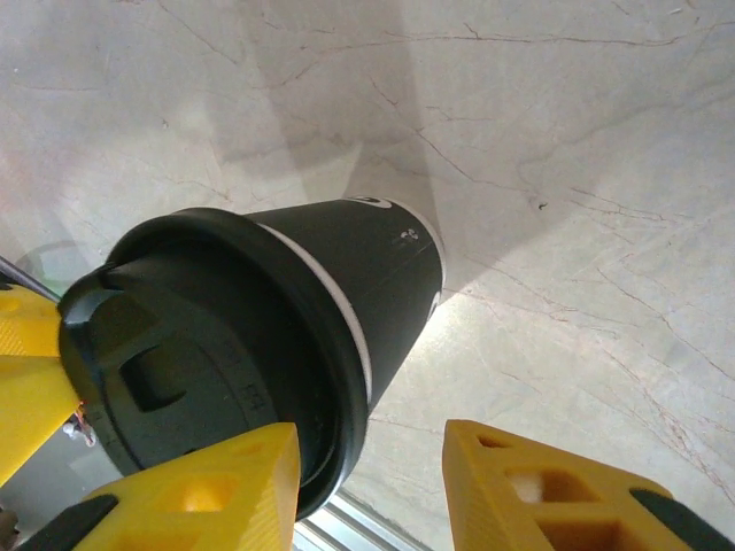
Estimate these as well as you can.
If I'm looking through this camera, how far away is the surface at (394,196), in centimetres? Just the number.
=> 20
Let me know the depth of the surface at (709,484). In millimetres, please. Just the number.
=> 175
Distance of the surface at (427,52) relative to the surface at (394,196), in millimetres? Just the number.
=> 58
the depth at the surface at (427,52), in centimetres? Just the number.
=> 17
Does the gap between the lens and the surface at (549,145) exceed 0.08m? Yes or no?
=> yes
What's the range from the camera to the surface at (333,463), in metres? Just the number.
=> 0.11
